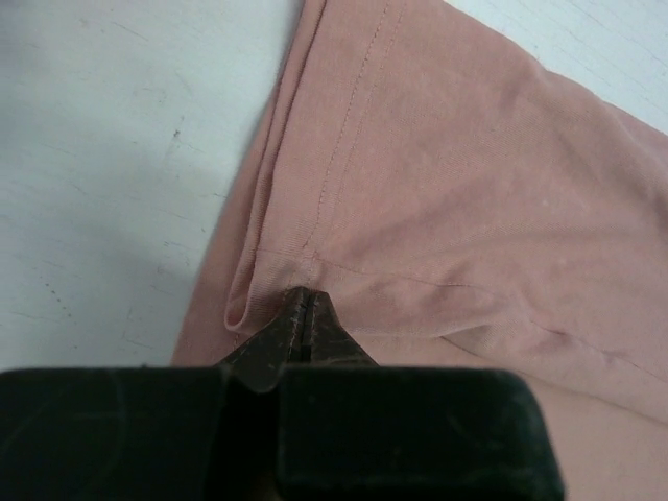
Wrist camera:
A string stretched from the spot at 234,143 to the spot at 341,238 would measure 5.1 centimetres.
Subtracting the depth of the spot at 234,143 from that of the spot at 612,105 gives 3.7 centimetres.
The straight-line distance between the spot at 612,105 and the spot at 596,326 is 9.9 centimetres.
